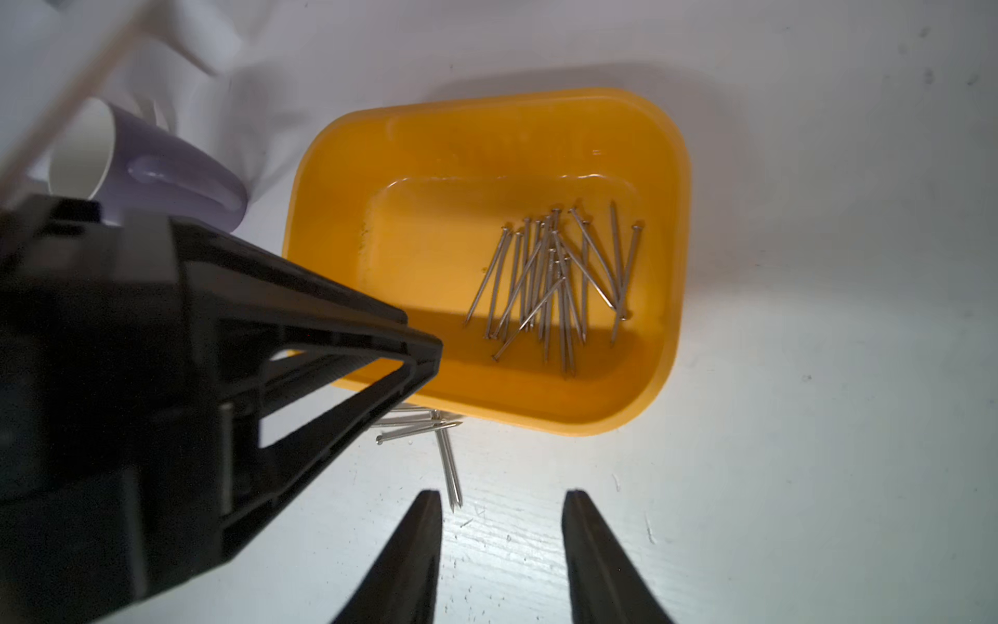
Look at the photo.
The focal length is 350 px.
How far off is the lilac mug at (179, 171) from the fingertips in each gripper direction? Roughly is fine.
left: 10 inches, up: 2 inches, forward: 9 inches
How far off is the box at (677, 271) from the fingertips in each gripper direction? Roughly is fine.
right: 3 inches, up: 1 inch, forward: 4 inches
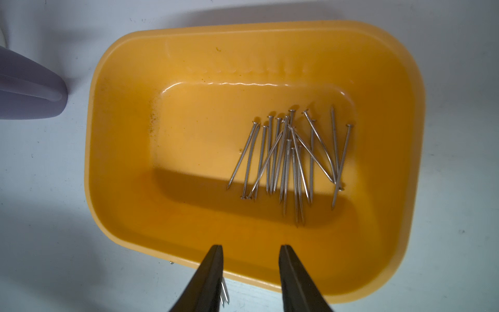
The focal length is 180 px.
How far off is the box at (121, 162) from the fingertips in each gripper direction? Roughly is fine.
left: 5 inches, up: 0 inches, forward: 3 inches
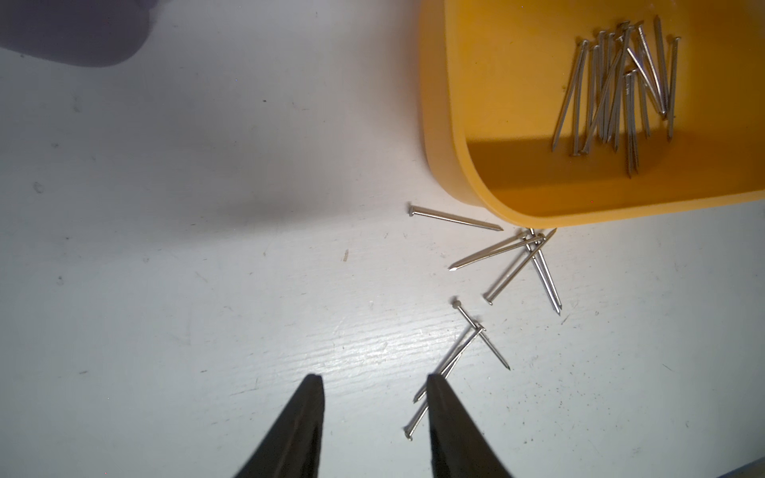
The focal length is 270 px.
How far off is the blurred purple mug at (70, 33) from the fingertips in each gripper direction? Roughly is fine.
left: 5 inches, up: 4 inches, forward: 2 inches
